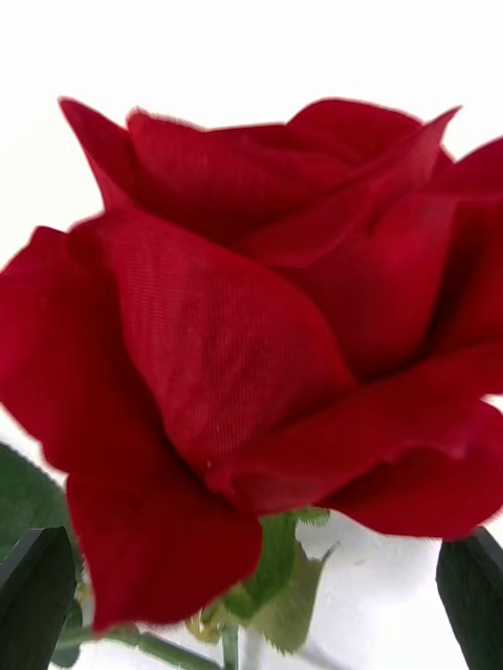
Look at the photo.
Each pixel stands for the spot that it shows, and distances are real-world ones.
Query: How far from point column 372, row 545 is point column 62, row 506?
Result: 0.103 meters
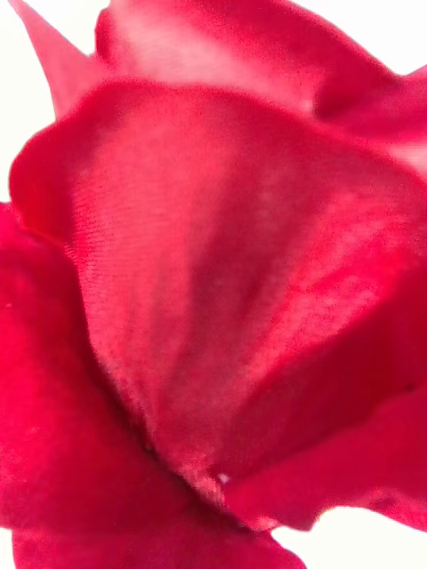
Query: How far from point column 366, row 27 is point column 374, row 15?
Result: 0.006 meters
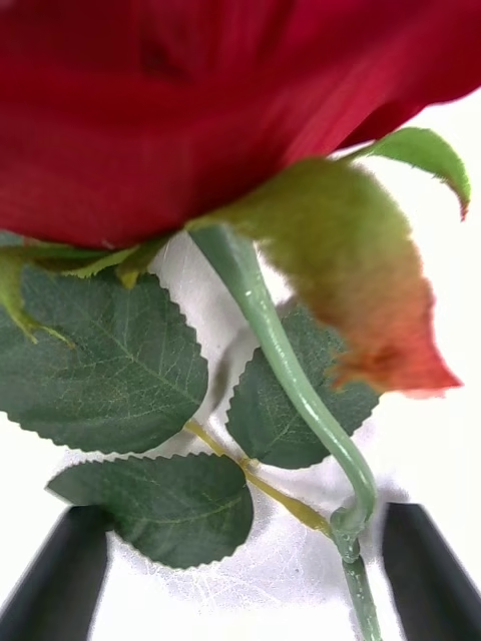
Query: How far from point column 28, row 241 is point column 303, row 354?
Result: 0.069 meters
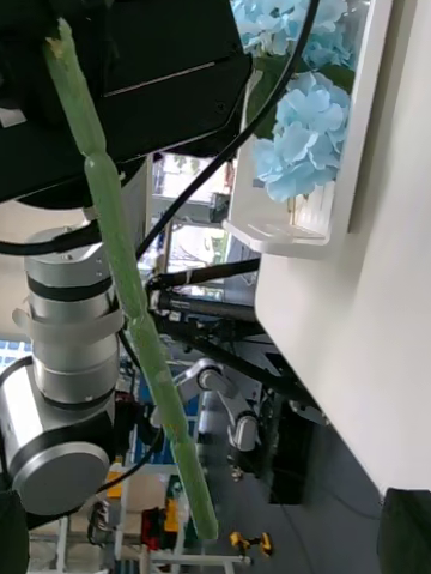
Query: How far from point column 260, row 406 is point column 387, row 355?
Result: 2.278 meters
